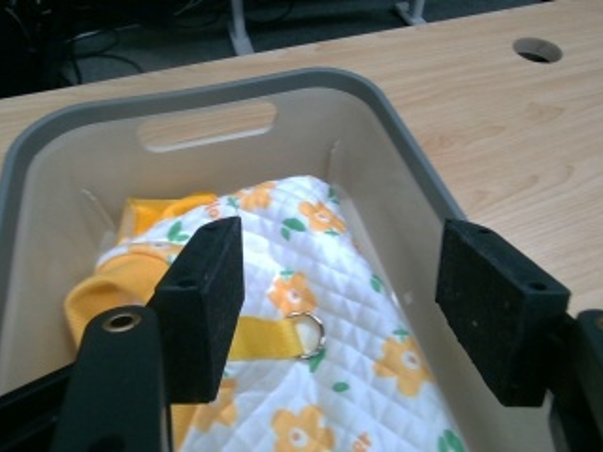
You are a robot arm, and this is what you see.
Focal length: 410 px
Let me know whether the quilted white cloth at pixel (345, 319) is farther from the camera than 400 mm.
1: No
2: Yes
1
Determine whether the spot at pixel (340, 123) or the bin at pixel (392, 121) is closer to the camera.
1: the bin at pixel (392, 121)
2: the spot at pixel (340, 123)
1
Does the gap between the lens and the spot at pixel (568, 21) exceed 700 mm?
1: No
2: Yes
1
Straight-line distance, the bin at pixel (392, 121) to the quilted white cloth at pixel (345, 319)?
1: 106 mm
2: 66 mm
1
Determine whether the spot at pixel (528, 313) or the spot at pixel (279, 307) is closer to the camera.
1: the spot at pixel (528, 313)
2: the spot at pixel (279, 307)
1
